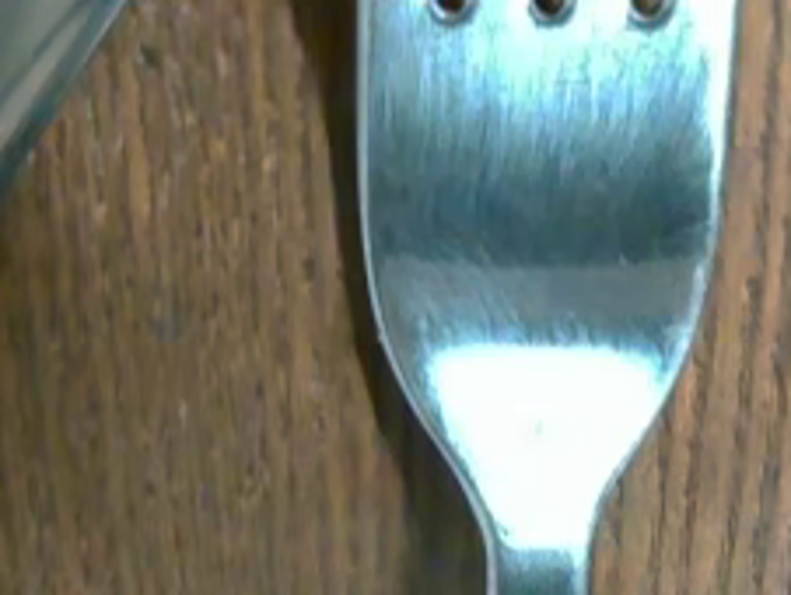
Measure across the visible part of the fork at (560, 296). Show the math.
True size ≈ 2.3 cm
Edge pixels: (372, 289), (701, 302)
Apparent size = sqrt((701 - 372)^2 + (302 - 289)^2) = 329 px
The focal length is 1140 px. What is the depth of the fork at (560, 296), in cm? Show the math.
Distance from the camera = focal length * true size / apparent size = 1140 * 2.3 / 329 = 8.0 cm
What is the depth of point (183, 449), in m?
0.09
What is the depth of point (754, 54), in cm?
8.3
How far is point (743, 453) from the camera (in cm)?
9.2
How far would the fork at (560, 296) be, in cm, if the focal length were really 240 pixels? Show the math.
Distance from the camera = focal length * true size / apparent size = 240 * 2.3 / 329 = 1.7 cm
